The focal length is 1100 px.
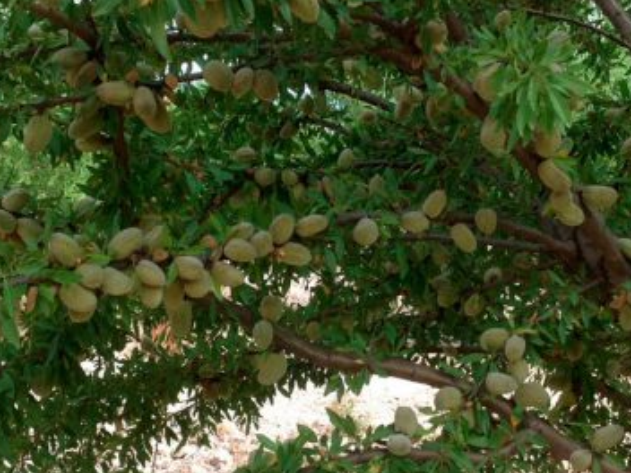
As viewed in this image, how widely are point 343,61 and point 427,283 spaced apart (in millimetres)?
402

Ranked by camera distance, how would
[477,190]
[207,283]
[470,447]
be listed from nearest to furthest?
1. [207,283]
2. [470,447]
3. [477,190]

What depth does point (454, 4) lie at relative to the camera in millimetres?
1521

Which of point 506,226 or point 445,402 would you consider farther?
point 506,226

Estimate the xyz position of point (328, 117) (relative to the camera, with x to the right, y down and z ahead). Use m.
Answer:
(0.03, -0.23, 2.10)

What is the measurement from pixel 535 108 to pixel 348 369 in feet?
1.88

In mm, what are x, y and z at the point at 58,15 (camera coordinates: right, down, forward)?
(-289, -248, 1235)

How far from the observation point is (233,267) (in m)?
1.28

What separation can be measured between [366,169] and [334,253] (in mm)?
303

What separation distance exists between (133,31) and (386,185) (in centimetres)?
45

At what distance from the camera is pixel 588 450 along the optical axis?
4.86ft

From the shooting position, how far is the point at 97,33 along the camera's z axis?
1366 mm

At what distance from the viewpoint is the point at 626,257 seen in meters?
1.66

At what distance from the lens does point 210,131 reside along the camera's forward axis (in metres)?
2.03

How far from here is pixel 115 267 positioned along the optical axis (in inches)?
48.9

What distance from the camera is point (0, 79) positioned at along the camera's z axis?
1526 mm

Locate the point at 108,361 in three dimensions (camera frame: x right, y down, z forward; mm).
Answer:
(-406, 244, 2153)

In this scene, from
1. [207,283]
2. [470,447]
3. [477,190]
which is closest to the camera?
[207,283]

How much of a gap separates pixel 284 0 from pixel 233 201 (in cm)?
57

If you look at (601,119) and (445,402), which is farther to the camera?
(601,119)

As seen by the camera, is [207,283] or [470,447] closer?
[207,283]

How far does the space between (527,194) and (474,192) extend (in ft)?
0.43

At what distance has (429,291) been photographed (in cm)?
189
